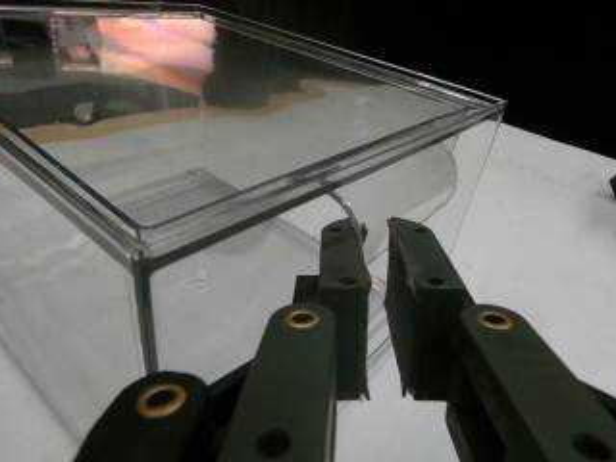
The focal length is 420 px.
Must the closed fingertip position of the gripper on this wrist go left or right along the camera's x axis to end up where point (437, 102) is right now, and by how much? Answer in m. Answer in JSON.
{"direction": "right", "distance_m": 0.037}

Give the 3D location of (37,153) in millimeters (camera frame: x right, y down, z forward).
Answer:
(-41, -12, 66)

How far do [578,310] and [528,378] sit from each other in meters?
0.226

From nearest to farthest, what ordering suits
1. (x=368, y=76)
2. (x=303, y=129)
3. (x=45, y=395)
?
(x=45, y=395)
(x=368, y=76)
(x=303, y=129)

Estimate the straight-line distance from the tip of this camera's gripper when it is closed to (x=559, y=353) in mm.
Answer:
158

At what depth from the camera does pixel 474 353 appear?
6.4 centimetres

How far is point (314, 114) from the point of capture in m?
0.220

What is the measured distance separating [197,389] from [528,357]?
0.048 m

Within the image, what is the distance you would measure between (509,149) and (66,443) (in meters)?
0.477

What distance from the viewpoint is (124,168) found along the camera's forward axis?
284mm

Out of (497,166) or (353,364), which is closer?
(353,364)

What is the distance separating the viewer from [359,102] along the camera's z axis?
19.6cm

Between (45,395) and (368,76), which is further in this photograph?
(368,76)

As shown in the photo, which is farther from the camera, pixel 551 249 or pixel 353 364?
pixel 551 249

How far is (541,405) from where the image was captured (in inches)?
2.00

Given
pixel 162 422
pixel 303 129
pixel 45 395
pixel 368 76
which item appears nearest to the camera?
pixel 162 422

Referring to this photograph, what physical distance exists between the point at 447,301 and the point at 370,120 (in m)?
0.135

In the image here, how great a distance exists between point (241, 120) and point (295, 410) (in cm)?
23.5

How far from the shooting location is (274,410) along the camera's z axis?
5.3cm

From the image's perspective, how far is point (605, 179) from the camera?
426 mm

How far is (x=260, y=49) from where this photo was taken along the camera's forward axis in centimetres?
23.1

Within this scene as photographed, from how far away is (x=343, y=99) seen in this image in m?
0.202

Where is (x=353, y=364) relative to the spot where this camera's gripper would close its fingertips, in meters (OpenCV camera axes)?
(-0.007, 0.018, -0.034)

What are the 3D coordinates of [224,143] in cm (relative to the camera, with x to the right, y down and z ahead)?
(-5.6, -6.0, 28.7)

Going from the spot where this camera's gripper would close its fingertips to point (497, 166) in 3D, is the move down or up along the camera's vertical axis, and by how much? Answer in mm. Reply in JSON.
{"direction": "up", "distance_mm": 73}

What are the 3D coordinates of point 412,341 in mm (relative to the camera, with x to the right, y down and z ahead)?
(20, 21, 79)
